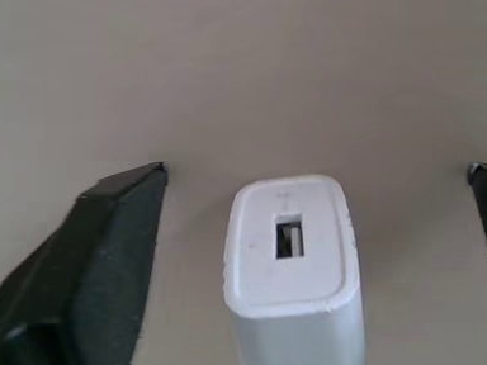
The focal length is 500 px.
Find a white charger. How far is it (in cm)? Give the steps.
Pixel: (293, 302)
Edges: (234, 317), (360, 305)
Size in the image = sqrt((360 - 234)^2 + (317 - 305)^2) = 127 px
True size ≈ 2.1 cm
Distance = focal length * true size / size in the image = 500 * 2.1 / 127 = 8.3 cm
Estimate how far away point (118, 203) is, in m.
0.080
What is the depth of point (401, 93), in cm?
10.0
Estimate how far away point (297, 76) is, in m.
0.100
